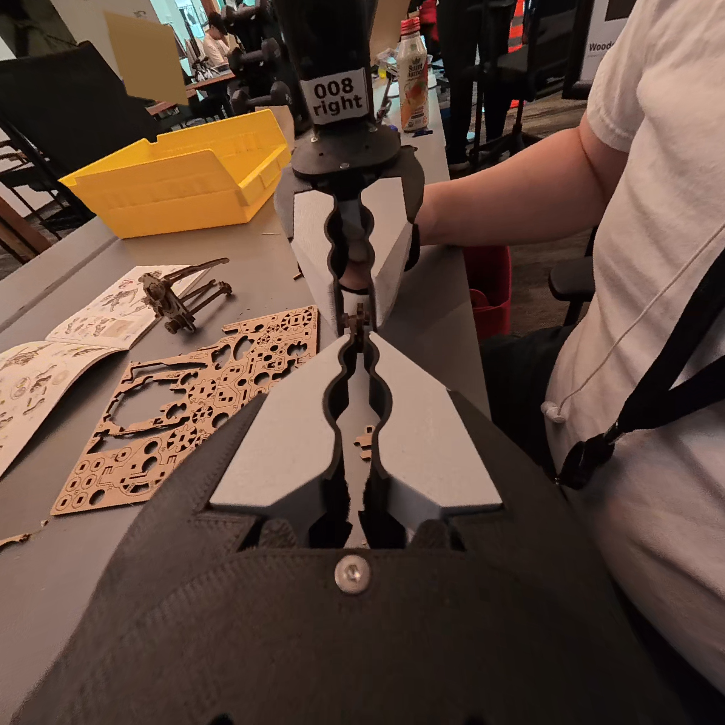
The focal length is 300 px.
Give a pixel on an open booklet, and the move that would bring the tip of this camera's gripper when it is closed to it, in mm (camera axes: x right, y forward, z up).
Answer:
(59, 353), offset (-300, 149, -6)

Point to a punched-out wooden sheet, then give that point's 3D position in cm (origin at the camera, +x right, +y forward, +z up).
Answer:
(188, 404), at (-13.7, 23.9, -3.3)

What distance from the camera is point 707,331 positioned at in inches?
5.08

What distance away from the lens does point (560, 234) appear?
0.302m

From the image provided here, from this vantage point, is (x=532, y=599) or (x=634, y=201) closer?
(x=532, y=599)

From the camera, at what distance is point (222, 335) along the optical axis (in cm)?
29.8

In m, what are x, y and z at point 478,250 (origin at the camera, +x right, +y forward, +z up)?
(0.423, 1.104, 0.406)

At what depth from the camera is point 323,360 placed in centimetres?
11.1

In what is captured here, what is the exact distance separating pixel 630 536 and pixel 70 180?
2.547 ft

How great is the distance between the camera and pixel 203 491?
68mm

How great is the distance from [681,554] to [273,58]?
1.251 m

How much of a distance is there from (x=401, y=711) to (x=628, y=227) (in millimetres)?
237

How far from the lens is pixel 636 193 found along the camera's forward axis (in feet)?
0.568

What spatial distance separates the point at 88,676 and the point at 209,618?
0.048 feet

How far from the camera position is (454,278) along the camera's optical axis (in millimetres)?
285

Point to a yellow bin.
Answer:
[176, 184]

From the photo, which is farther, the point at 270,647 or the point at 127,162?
the point at 127,162

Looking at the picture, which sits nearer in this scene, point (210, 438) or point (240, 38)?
point (210, 438)

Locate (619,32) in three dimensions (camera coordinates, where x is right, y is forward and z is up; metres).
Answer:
(0.375, 0.444, 0.482)

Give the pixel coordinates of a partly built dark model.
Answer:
(176, 298)

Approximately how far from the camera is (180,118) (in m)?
2.321
